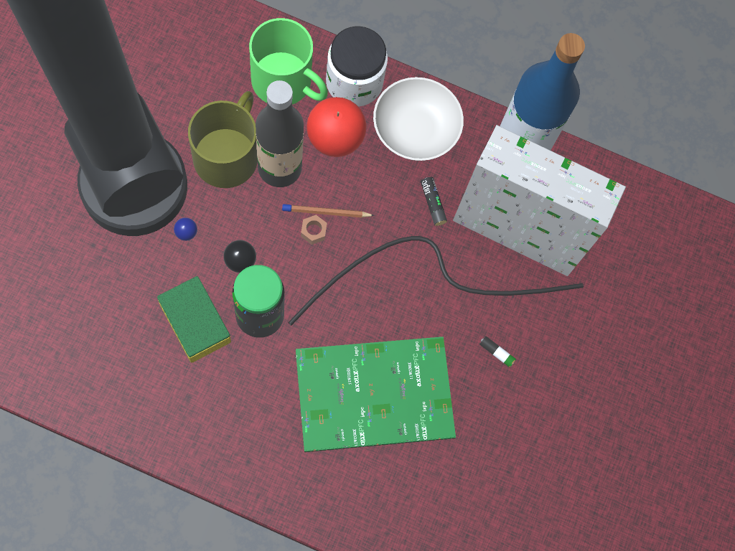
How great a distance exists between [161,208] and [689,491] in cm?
77.4

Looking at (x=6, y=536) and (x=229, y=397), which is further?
(x=6, y=536)

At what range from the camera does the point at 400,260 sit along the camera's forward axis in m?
1.546

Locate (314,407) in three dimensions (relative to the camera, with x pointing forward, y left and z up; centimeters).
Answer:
(147.1, 6.7, -16.9)

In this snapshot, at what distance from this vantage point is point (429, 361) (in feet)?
4.918

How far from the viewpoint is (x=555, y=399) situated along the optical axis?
150.6 cm

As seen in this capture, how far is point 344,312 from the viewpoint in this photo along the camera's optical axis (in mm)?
1520

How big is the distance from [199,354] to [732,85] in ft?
5.386

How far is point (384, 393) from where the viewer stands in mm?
1482

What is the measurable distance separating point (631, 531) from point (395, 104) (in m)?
0.649

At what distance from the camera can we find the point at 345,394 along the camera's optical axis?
1.479m

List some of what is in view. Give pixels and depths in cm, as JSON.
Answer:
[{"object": "jar", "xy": [258, 300], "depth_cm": 138.2}]

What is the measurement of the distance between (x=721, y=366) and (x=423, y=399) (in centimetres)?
40.4

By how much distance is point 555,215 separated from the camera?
1.401 meters

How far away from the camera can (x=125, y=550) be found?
87.86 inches

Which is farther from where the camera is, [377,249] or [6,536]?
[6,536]

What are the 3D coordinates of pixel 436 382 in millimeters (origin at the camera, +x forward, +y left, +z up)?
(1491, -88, -138)

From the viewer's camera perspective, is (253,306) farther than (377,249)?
No
